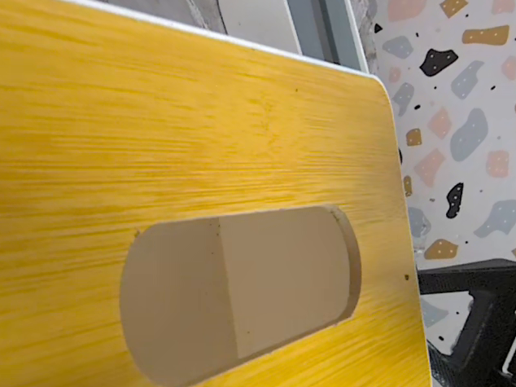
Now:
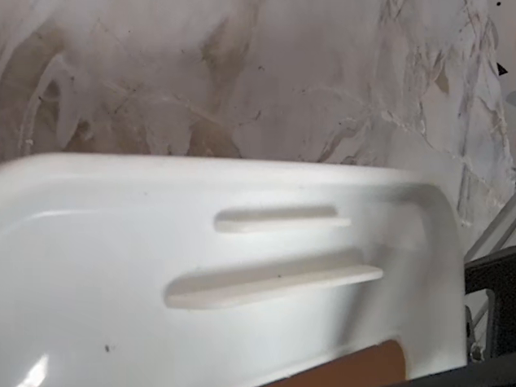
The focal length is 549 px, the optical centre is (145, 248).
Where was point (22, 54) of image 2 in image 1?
out of view
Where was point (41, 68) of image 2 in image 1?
out of view
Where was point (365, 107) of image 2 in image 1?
out of view
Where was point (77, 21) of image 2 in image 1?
out of view
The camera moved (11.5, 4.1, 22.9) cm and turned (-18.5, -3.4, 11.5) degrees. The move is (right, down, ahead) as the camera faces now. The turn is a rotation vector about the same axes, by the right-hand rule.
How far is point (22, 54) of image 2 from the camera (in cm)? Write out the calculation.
Same point in image 1: out of view, so can't triangulate
Depth ~ 18.5 cm
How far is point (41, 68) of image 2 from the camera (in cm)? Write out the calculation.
Same point in image 1: out of view, so can't triangulate
Depth ~ 19.0 cm
